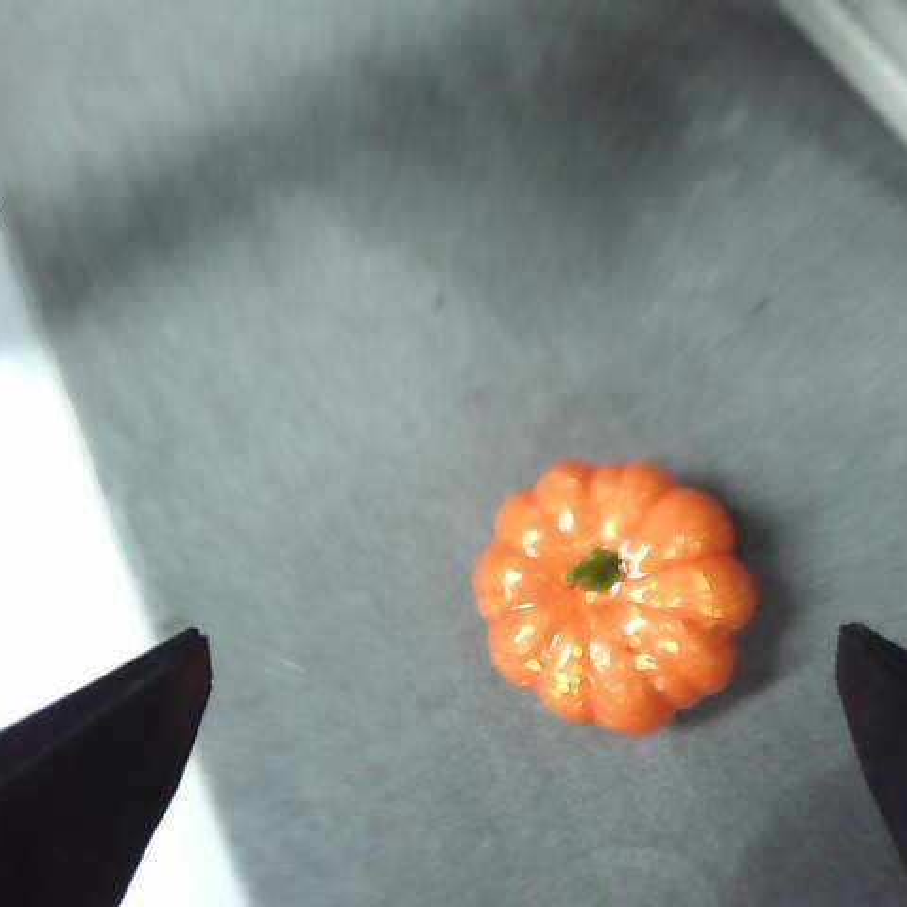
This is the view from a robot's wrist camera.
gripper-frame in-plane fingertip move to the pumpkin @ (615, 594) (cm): right 3, down 5
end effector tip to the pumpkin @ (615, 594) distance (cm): 12
